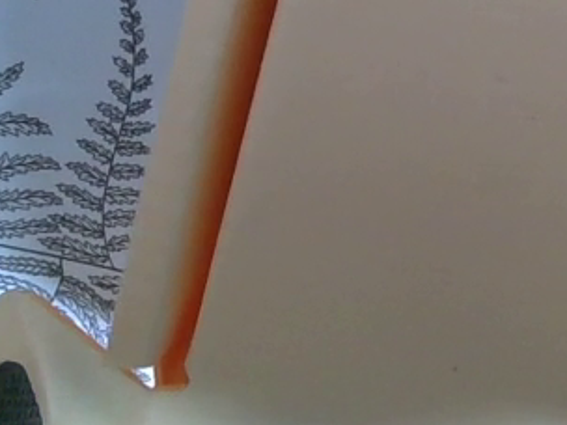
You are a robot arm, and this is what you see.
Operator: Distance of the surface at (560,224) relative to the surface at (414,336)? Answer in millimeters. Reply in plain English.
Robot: About 28mm apart.
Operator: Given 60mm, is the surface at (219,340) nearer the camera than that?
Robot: no
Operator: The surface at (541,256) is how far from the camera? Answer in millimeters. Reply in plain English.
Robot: It's roughly 106mm from the lens.
